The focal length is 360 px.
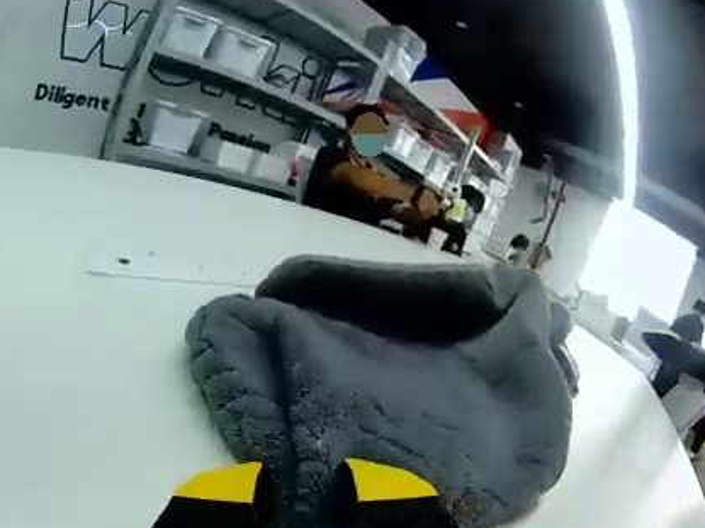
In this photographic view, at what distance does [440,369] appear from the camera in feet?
0.739

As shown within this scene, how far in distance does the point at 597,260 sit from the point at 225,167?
18.635 ft

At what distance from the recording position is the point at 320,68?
8.998ft

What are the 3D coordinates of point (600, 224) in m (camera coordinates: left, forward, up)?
(-4.206, 5.007, 0.777)

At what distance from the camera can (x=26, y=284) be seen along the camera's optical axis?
14.9 cm

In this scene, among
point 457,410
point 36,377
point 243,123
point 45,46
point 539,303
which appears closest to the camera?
point 36,377

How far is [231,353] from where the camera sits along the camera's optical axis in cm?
14.8

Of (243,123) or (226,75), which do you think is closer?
(226,75)

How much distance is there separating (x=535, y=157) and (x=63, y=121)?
629.3 cm

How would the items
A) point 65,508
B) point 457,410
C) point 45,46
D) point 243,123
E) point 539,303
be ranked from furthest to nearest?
point 243,123 > point 45,46 > point 539,303 > point 457,410 > point 65,508

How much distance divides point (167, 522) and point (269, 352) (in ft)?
0.344

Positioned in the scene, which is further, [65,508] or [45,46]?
[45,46]

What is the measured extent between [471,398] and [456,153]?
4.469m

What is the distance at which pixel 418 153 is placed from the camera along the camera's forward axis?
3.178 meters

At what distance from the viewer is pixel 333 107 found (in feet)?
9.656

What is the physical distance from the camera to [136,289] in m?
0.207

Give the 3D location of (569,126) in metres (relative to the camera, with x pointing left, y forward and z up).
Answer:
(-2.921, 3.900, 1.875)

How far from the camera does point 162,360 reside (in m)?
0.155

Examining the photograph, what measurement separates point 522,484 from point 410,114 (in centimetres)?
380.2

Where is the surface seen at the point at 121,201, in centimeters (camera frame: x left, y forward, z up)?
(29.0, 38.9, 8.9)

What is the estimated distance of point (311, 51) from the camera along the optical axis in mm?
2605

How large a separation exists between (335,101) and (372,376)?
313.5 centimetres
